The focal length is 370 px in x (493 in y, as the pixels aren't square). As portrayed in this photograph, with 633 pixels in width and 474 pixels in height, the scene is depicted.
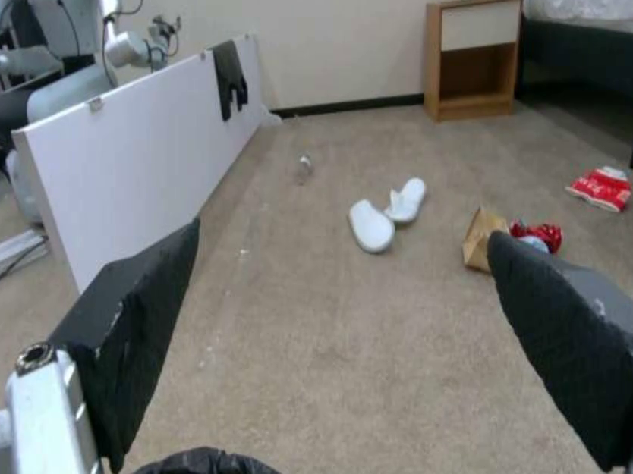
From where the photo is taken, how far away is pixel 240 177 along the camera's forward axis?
1.667 m

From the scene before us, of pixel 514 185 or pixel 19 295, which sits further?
pixel 514 185

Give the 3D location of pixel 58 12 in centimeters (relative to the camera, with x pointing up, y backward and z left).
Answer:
(67.3, -146.6, 103.2)

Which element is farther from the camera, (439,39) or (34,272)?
(439,39)

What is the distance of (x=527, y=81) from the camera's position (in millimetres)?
2145

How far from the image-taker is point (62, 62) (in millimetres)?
1555

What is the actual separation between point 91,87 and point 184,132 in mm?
511

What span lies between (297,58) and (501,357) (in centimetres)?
184.9

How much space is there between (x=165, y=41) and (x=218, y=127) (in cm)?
52.0

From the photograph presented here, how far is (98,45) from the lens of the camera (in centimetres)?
154.5

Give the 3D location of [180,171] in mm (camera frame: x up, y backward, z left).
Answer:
(166, -1251, 460)

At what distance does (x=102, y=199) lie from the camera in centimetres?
87.9

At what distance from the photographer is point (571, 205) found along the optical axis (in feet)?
3.820

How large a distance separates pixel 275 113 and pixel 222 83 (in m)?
0.730

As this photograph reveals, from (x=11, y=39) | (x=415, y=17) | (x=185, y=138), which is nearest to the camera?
(x=185, y=138)

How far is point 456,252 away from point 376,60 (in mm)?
1427

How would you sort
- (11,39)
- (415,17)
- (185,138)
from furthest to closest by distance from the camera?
(415,17) → (11,39) → (185,138)

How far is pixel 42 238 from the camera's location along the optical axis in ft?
4.192

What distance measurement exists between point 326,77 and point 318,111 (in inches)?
6.35

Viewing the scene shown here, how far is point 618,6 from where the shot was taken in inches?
51.29

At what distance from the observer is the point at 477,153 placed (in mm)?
1573

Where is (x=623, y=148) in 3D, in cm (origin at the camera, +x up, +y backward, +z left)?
(26.0, -143.8, -119.6)

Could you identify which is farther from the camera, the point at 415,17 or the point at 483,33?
the point at 415,17
